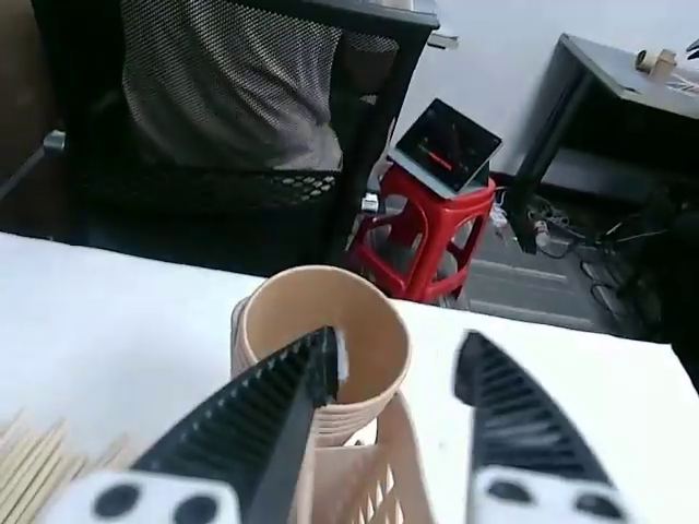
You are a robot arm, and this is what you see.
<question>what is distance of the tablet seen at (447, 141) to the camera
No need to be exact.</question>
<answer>133 cm</answer>
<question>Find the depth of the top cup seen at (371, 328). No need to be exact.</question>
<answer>25 cm</answer>
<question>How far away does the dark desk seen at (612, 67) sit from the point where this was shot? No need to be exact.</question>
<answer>161 cm</answer>
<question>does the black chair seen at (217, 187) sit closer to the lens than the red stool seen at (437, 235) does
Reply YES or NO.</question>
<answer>YES</answer>
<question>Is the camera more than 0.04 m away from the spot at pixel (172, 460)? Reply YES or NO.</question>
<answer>YES</answer>
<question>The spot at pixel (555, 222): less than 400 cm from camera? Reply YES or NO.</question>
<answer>YES</answer>
